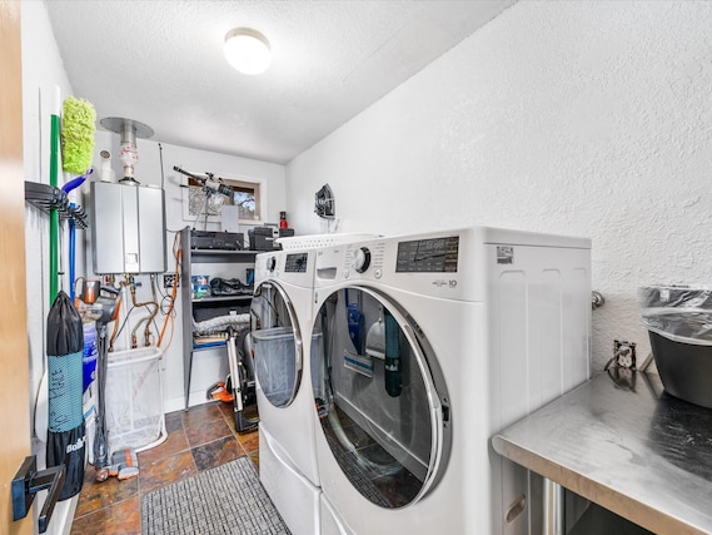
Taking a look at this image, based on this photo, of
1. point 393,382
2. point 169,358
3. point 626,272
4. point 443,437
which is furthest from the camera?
point 169,358

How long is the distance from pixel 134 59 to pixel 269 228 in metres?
1.55

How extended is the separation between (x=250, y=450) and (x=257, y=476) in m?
0.29

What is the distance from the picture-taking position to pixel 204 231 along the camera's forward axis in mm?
2709

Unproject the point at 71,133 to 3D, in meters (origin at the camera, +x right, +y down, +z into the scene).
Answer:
(-1.42, -0.67, 1.47)

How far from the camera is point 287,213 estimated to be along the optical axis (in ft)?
11.2

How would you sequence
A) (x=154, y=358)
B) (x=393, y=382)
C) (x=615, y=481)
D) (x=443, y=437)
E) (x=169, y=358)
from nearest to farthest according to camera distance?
(x=615, y=481), (x=443, y=437), (x=393, y=382), (x=154, y=358), (x=169, y=358)

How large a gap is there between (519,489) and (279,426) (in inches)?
40.4

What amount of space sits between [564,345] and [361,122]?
2.02m

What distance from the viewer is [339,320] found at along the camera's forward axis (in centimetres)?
106

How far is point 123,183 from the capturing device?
2.28m

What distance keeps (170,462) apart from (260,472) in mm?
723

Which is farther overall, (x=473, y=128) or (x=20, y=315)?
(x=473, y=128)

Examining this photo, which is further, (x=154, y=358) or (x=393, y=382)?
(x=154, y=358)

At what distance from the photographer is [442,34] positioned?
1623 millimetres

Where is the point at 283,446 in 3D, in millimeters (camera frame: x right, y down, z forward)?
(-344, 832, 1427)

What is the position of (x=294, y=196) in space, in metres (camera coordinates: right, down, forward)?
(-0.66, -0.75, 3.25)

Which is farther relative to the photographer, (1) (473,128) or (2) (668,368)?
(1) (473,128)

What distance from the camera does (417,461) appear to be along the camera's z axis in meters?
0.82

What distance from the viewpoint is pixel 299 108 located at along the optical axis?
7.41ft

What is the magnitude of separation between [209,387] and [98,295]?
155 cm

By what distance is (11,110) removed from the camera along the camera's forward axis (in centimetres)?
56

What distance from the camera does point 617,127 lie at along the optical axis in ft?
3.87
